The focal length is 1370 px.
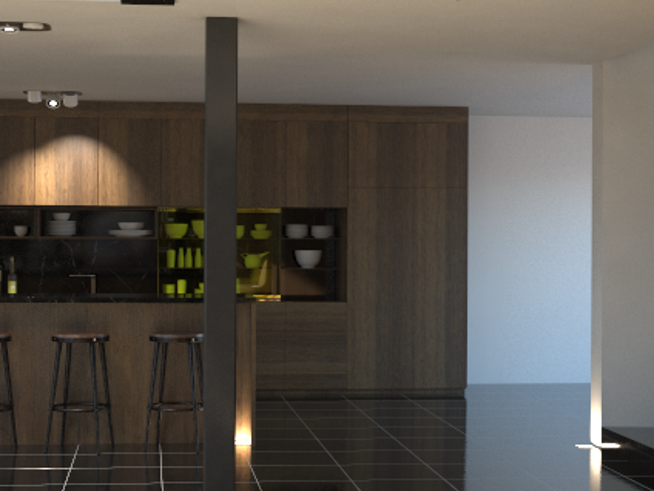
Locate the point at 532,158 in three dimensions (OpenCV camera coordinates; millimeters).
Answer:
(2078, -881, 13848)

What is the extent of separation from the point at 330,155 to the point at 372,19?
496 centimetres

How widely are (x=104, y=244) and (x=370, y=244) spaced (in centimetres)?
261

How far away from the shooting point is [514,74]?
10.4 metres

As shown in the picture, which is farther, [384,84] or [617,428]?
[384,84]

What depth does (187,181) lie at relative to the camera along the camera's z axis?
12.5m

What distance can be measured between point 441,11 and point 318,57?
6.73ft

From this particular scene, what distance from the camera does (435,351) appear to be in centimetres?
1283

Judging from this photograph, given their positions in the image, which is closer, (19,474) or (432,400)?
(19,474)

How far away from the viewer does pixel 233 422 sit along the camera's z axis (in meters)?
7.70

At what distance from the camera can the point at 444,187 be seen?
42.1 ft

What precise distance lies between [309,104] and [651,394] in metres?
4.59

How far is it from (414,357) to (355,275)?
95cm

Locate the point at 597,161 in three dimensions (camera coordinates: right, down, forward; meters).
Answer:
(1.90, -0.59, 9.65)

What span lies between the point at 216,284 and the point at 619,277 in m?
3.24

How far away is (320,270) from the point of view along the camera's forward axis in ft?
44.3

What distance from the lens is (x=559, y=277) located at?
1389 centimetres

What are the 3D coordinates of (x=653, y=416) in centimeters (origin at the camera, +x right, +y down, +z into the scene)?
(227, 118, 955)

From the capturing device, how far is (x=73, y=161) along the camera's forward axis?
1239 cm

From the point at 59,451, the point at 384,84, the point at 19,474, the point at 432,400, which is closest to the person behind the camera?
the point at 19,474

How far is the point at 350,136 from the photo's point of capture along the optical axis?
12716 mm

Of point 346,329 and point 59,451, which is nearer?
point 59,451

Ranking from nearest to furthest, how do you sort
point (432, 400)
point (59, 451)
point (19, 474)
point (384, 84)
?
point (19, 474) < point (59, 451) < point (384, 84) < point (432, 400)
